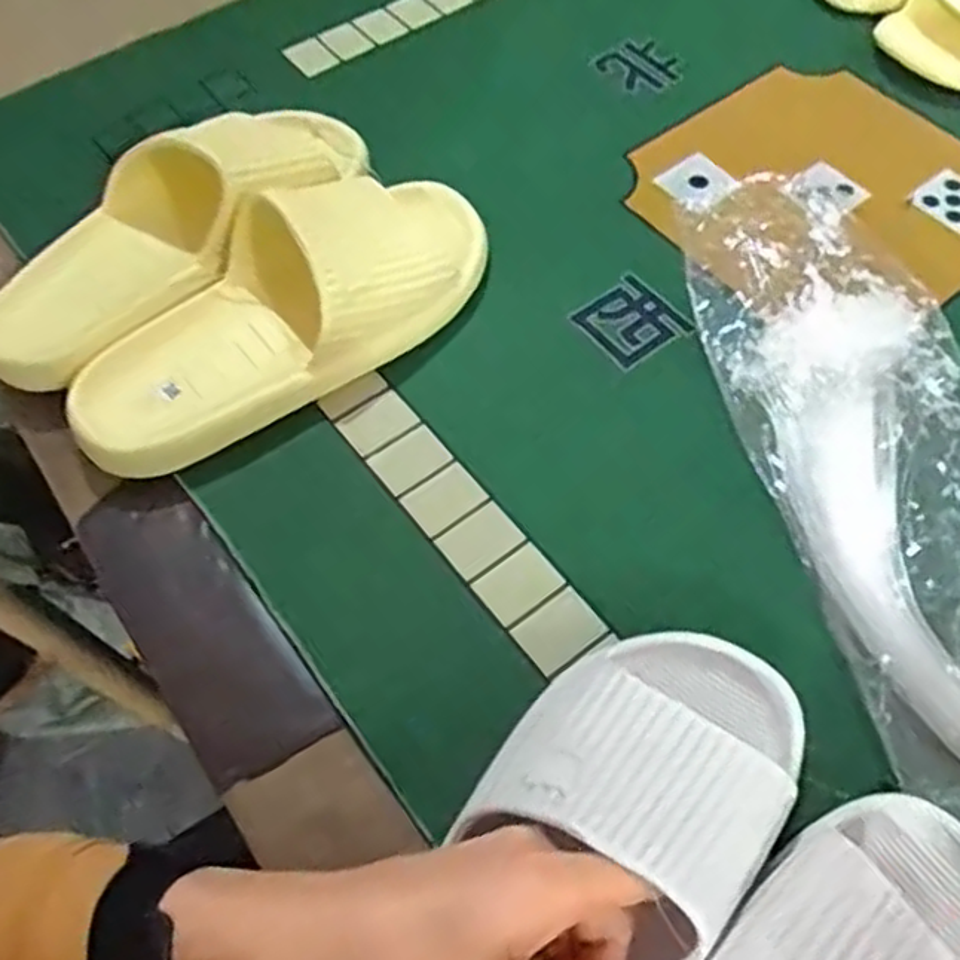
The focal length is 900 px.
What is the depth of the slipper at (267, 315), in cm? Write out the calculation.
Edge pixels: (66, 416), (472, 204)
Actual size across the line of sight ≈ 25.5 cm
Apparent size = sqrt((472 - 66)^2 + (416 - 204)^2) = 458 px
Distance = focal length * actual size / apparent size = 900 * 25.5 / 458 = 50.1 cm
